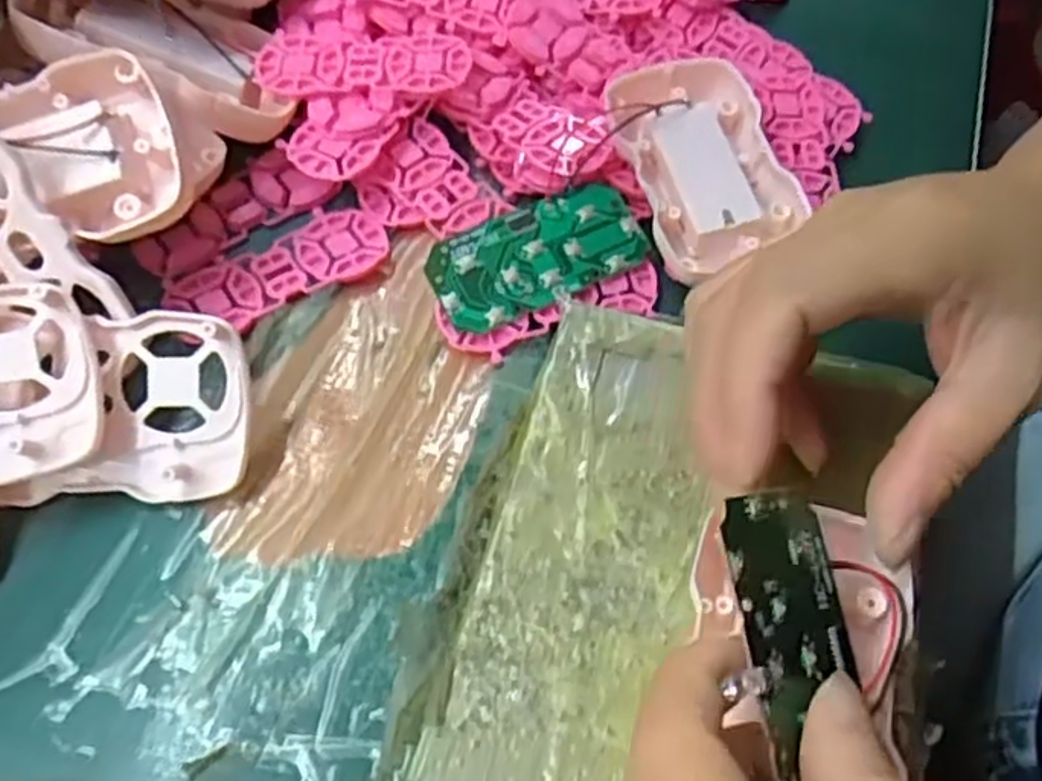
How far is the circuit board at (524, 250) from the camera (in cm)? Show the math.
Endpoints: (437, 301), (632, 212)
Physical size: about 7.5 cm
Apparent size = sqrt((632 - 437)^2 + (301 - 212)^2) = 214 px
Focal length: about 890 px
Distance from the camera = focal length * physical size / apparent size = 890 * 7.5 / 214 = 31.2 cm
